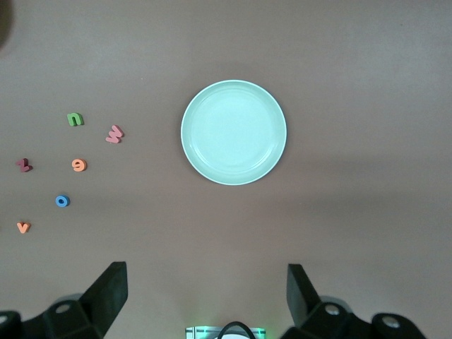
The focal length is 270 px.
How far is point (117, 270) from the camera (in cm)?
13.6
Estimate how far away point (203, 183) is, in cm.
56.9
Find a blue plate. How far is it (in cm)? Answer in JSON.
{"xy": [233, 130], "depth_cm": 53.3}
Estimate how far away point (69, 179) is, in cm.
56.9
